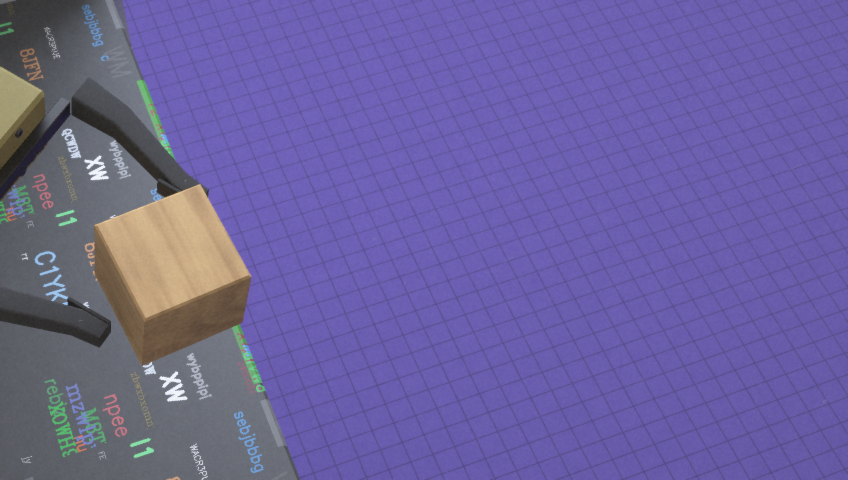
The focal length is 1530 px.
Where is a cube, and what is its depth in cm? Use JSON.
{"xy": [171, 274], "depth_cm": 73.5}
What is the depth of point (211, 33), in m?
1.999
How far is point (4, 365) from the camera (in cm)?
95.5
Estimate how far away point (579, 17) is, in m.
2.028
